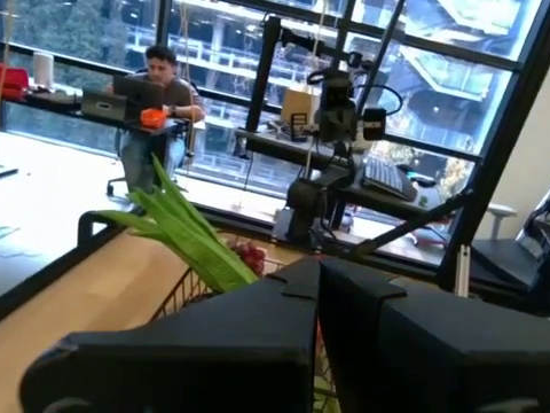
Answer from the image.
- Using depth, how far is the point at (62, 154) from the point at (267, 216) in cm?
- Just about 241.4 centimetres.
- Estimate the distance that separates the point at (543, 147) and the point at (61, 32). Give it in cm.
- Around 301.8 centimetres, point to point.
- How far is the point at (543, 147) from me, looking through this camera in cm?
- I'd estimate 214.2 centimetres.
